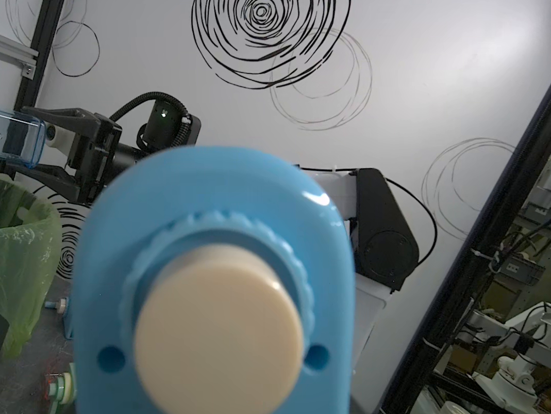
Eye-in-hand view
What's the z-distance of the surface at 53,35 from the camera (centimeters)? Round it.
approximately 71 cm
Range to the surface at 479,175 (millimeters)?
approximately 767 mm
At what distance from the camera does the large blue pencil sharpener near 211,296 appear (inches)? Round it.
approximately 2 in
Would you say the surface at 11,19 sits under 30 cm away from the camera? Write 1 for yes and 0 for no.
0
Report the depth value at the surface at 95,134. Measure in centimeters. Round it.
approximately 37 cm
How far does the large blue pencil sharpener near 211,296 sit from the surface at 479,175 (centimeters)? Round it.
approximately 82 cm
